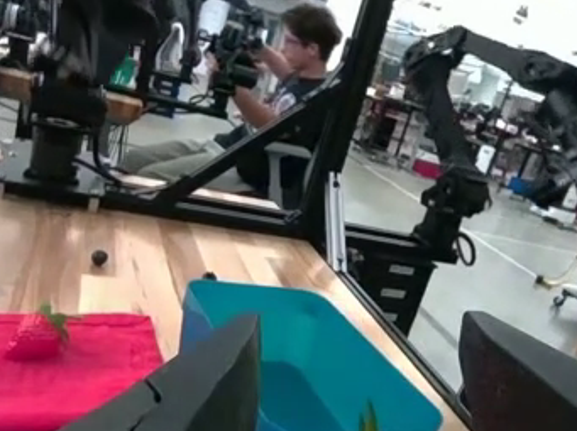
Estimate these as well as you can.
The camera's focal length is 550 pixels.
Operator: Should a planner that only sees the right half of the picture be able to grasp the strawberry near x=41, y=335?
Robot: no
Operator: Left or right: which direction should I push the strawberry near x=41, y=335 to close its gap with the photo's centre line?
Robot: right
